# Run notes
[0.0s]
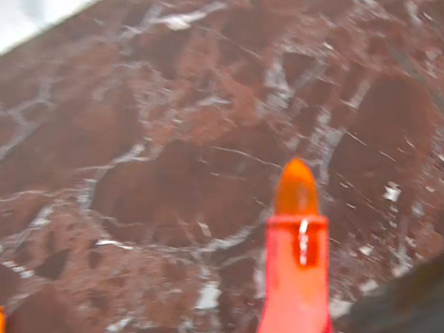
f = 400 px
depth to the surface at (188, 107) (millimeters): 394
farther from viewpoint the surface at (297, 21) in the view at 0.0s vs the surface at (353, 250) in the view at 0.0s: surface at (297, 21) in the view at 0.0s
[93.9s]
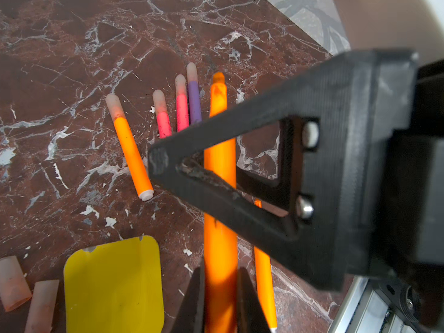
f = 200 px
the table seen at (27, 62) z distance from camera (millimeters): 259
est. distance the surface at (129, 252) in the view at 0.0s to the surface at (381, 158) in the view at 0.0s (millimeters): 214
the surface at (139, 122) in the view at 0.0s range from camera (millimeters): 399
